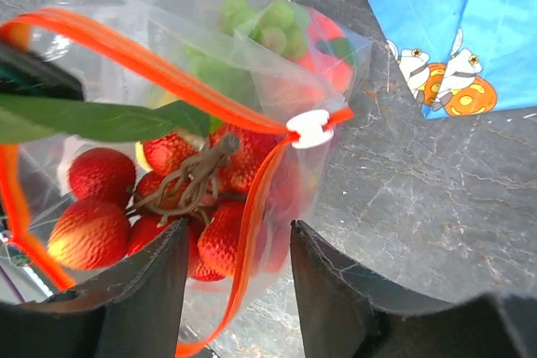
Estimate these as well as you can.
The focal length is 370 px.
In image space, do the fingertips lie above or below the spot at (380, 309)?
above
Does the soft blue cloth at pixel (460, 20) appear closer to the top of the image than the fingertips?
yes
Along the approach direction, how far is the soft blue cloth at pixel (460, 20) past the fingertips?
7.3 inches
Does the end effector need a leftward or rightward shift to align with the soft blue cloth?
right
